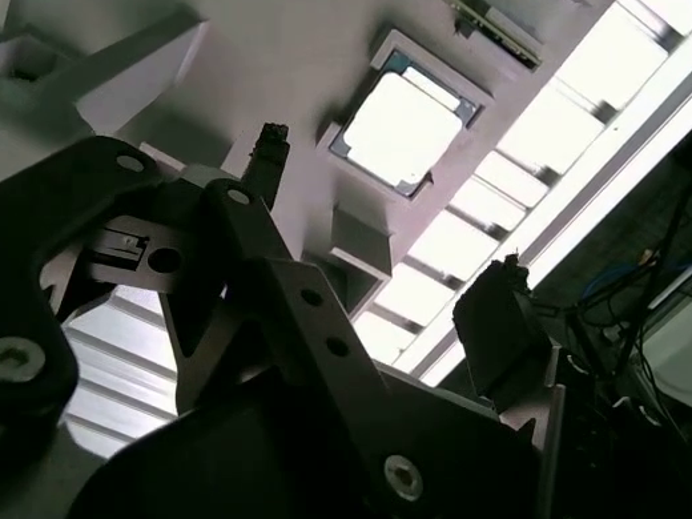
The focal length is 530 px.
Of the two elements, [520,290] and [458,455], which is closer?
[458,455]

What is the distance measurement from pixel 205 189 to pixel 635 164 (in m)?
0.238

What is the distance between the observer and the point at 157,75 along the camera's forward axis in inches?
7.76

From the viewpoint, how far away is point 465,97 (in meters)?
0.233

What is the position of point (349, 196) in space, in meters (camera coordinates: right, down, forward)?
(0.002, -0.033, 0.272)

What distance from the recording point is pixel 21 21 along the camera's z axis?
0.229 metres

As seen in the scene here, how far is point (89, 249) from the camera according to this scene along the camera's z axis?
0.304 feet

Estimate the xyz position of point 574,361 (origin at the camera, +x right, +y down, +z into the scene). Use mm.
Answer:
(53, 23, 121)

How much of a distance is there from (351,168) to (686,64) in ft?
0.529

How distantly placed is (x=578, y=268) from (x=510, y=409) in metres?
1.303

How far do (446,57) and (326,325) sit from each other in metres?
0.186

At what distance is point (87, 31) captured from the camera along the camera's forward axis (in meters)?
0.231

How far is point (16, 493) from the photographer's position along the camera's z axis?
2.12 inches

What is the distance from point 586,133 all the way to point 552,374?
185 mm

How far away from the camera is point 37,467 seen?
5.7 centimetres

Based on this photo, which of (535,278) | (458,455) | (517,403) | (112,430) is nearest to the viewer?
(458,455)

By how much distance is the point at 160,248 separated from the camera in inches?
3.97

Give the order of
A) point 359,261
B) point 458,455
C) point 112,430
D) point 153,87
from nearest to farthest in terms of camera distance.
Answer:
point 458,455 → point 153,87 → point 359,261 → point 112,430

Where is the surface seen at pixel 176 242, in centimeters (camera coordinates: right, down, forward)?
(-3.2, -0.3, 10.1)

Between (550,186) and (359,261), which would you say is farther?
(550,186)

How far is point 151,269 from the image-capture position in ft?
0.329

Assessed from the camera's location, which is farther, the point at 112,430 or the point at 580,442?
the point at 112,430

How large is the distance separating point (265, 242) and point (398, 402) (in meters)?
0.041
